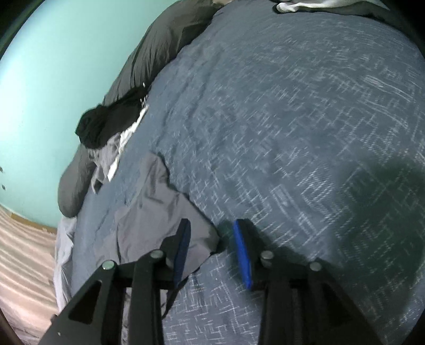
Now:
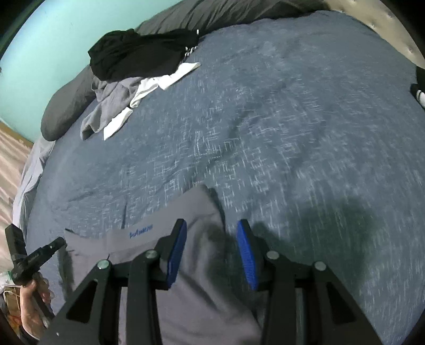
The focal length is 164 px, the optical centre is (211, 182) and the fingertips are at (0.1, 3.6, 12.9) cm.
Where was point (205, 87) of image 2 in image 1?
[153, 116]
